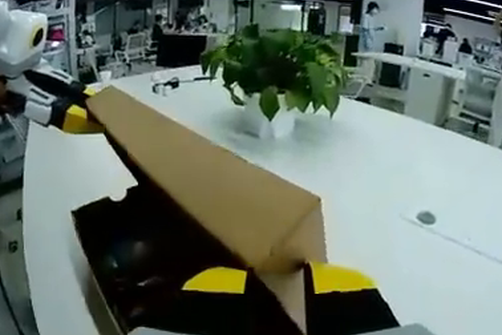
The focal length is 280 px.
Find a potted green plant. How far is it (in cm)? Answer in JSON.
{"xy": [283, 72], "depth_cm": 63.6}
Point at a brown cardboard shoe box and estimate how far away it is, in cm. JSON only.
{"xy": [203, 210], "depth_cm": 12.6}
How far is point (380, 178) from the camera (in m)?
0.578
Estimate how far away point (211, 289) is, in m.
0.086
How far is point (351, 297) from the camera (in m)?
0.082
